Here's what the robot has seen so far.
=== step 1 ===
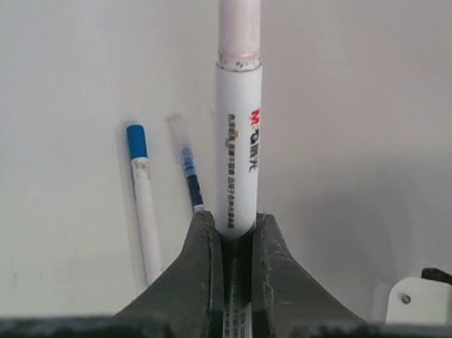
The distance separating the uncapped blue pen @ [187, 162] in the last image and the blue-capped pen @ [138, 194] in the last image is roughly 2.1 inches.
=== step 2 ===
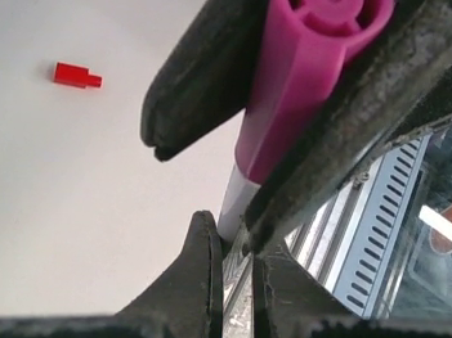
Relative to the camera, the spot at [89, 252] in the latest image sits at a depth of 13.7 inches.
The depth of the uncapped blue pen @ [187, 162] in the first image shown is 17.7 inches.
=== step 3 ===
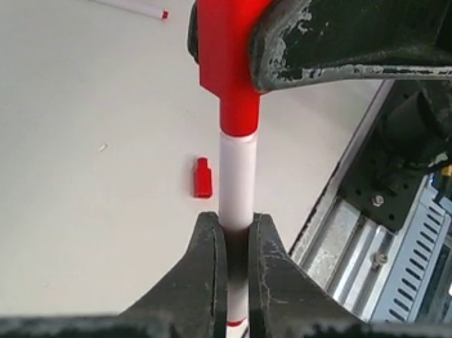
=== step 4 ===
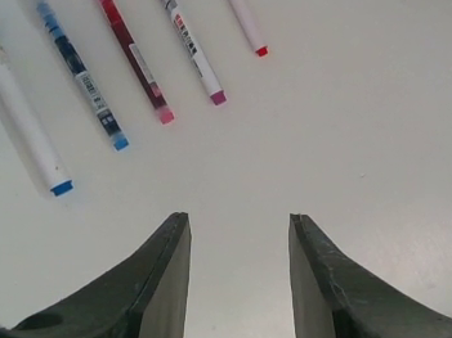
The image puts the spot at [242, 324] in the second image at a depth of 14.6 inches.
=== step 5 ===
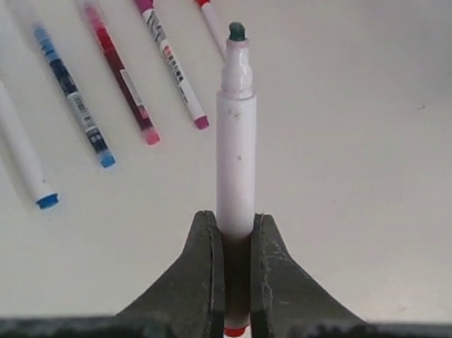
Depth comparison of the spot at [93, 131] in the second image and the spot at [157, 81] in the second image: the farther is the spot at [93, 131] in the second image.
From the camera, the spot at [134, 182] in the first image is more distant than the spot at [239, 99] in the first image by 12.7 inches.
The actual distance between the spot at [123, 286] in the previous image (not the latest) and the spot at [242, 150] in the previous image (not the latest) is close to 10.6 inches.
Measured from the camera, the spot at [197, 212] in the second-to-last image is 13.9 inches away.
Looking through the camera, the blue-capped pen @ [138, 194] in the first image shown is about 16.6 inches away.
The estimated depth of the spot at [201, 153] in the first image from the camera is 18.2 inches.
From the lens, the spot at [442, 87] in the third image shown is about 15.9 inches away.
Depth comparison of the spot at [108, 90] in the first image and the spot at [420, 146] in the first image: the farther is the spot at [420, 146] in the first image.
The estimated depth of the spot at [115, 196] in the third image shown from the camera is 15.7 inches.
